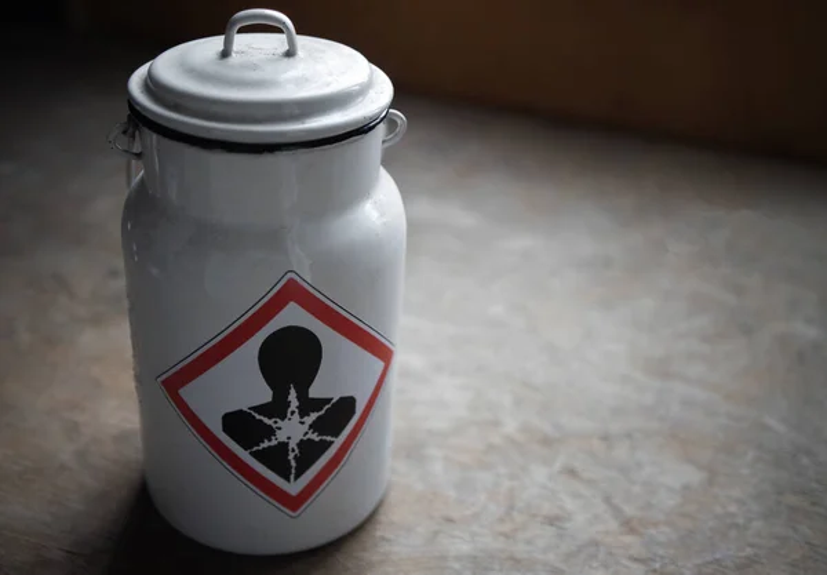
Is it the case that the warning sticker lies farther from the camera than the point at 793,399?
no
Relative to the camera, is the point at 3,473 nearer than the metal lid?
no
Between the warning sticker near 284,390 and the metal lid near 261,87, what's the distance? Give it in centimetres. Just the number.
15.2
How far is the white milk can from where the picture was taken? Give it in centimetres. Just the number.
69.3
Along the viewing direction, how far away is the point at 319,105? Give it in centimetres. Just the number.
66.8
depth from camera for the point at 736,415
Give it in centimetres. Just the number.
91.8
